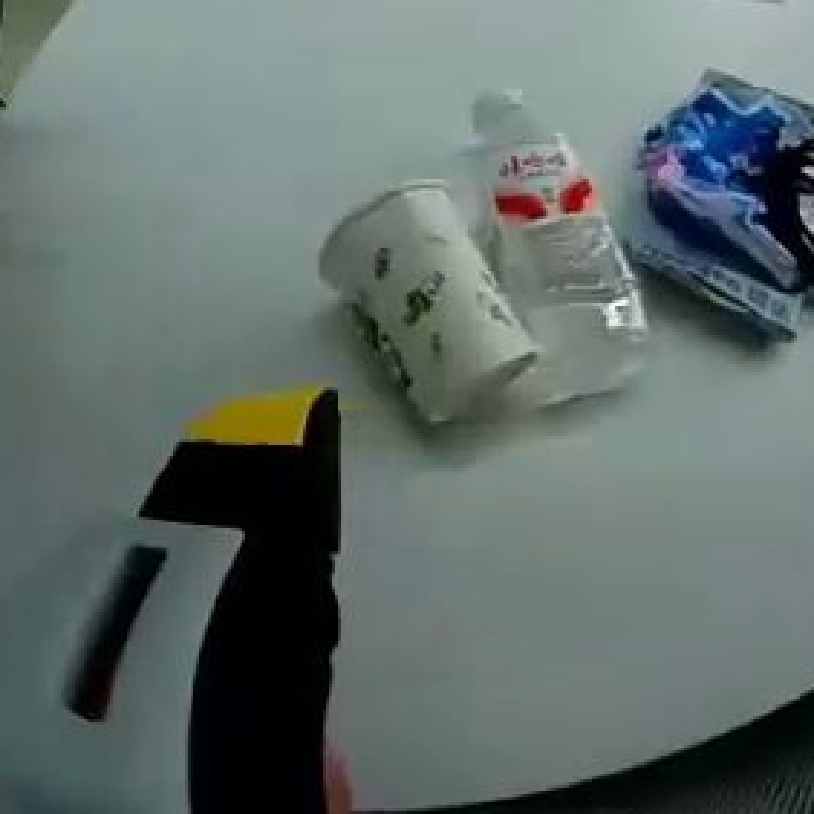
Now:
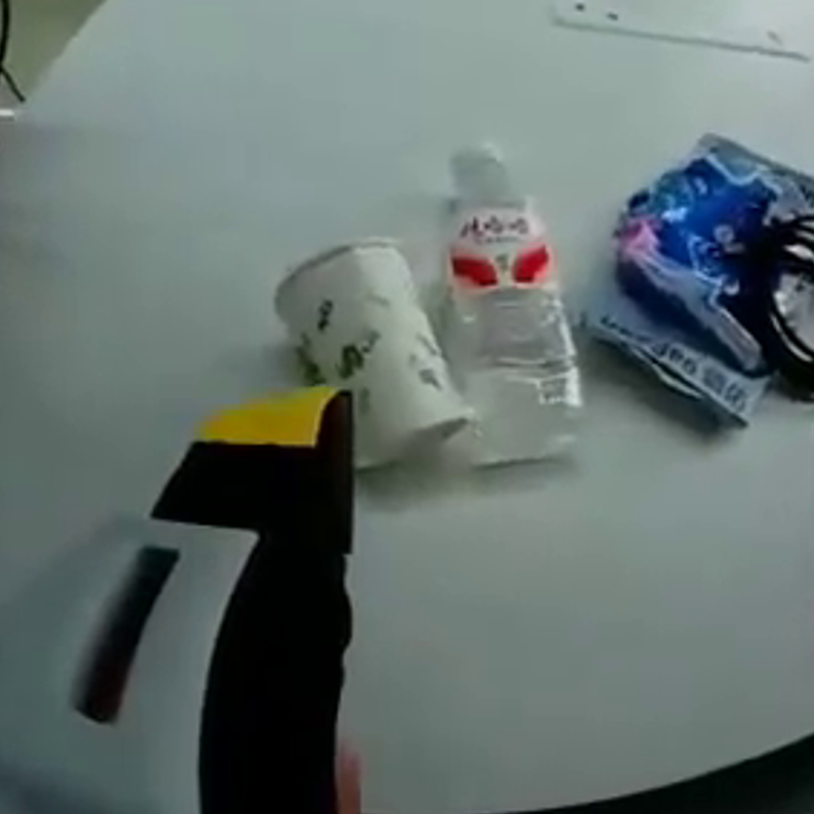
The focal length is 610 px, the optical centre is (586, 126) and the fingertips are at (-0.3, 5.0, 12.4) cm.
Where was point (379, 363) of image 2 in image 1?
[448, 304]
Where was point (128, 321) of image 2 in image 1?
[150, 309]
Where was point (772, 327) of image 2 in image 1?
[803, 243]
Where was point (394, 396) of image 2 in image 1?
[465, 337]
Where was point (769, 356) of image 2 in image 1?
[804, 271]
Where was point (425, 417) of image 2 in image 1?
[498, 354]
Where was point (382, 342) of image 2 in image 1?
[447, 282]
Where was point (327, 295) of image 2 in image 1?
[382, 243]
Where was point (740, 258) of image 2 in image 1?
[762, 180]
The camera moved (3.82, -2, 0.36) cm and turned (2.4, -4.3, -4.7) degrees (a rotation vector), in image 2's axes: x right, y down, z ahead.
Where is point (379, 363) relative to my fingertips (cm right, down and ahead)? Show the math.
Match in image 1: (448, 304)
Lens distortion: too large to triangulate
Estimated depth ≈ 21.3 cm
Right of the camera ≈ -8.0 cm
Down from the camera ≈ 9.1 cm
From the fingertips = (right, down, depth) − fingertips = (-8.0, 9.1, 21.3) − (-0.3, 5.0, 12.4) = (-7.7, 4.1, 8.9) cm
Is that point where the fingertips would close? no
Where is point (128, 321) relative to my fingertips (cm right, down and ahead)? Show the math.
Match in image 1: (150, 309)
Lens distortion: too large to triangulate
Estimated depth ≈ 23.9 cm
Right of the camera ≈ -23.9 cm
Down from the camera ≈ 10.2 cm
From the fingertips = (right, down, depth) − fingertips = (-23.9, 10.2, 23.9) − (-0.3, 5.0, 12.4) = (-23.6, 5.2, 11.5) cm
Is that point where the fingertips would close? no
